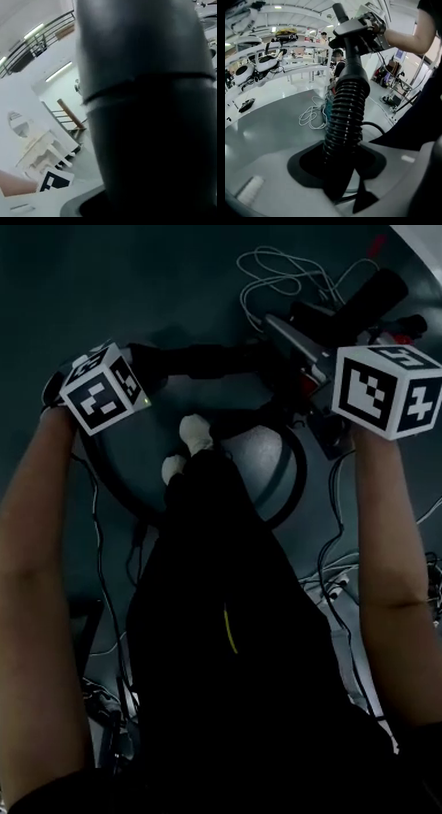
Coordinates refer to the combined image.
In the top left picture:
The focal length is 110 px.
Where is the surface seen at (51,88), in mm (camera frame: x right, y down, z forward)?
(-2360, -837, 4609)

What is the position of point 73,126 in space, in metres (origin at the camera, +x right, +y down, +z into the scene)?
(-1.218, 0.578, 3.929)

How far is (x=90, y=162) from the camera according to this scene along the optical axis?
5.427ft

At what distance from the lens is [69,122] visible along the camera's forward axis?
3.889 m

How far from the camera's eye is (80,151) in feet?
7.743

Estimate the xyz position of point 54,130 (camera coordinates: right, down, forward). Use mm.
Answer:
(-1149, 421, 2318)

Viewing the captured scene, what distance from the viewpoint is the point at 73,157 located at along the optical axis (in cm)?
234.0

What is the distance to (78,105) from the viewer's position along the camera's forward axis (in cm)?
470.0

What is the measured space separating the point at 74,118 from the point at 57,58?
90.49 inches

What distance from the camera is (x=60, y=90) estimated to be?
464.7cm

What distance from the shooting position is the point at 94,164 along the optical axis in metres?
1.532

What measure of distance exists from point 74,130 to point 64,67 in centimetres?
248.6

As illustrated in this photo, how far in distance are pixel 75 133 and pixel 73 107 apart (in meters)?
1.448

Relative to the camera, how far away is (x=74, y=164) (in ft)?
6.482

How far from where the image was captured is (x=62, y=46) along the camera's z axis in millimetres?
3703
